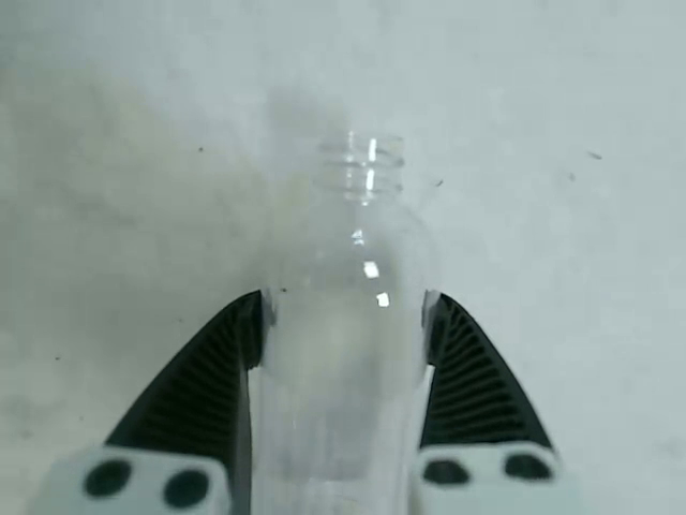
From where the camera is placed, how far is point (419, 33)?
12.1 centimetres

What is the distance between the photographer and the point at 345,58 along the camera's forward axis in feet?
0.403

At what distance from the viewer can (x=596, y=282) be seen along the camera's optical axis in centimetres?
14.5

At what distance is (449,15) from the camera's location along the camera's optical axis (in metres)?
0.120

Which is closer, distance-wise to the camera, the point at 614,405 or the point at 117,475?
the point at 117,475

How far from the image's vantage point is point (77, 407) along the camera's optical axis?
5.91 inches

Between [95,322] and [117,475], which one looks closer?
[117,475]

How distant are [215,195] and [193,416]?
0.063 m

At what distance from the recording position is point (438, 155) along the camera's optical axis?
0.131 meters

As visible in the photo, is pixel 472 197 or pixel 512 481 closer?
pixel 512 481

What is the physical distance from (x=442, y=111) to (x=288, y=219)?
0.050m

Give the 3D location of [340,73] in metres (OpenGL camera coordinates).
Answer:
(-0.003, 0.047, -0.125)

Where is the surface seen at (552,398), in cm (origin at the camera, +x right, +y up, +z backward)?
(6.4, -4.5, -15.6)

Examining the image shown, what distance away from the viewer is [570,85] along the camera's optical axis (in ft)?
0.417

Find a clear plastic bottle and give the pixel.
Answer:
[359,237]

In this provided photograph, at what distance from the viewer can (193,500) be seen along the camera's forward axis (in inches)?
2.88

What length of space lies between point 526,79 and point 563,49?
0.012 m
